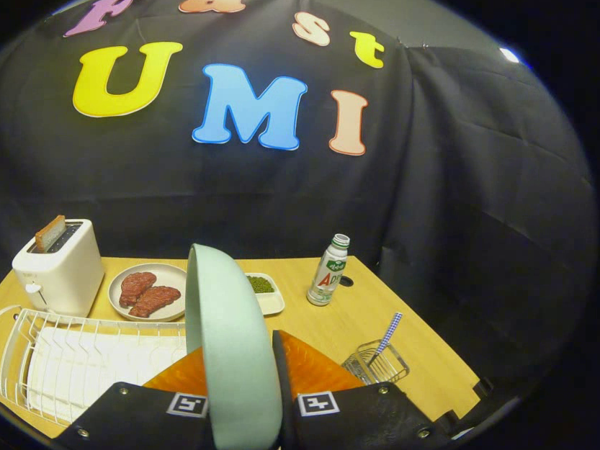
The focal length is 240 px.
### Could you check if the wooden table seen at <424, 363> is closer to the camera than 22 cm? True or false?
false

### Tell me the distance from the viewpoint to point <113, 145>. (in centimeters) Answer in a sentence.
It's about 45.7 cm away.

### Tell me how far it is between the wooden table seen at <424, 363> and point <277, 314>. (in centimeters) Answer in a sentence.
They're about 38.9 cm apart.

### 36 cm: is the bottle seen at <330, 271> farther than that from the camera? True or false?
true

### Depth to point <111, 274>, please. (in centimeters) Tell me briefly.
Maybe 42.5 cm.

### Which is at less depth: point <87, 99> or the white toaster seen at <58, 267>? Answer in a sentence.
It looks like the white toaster seen at <58, 267> is nearer.

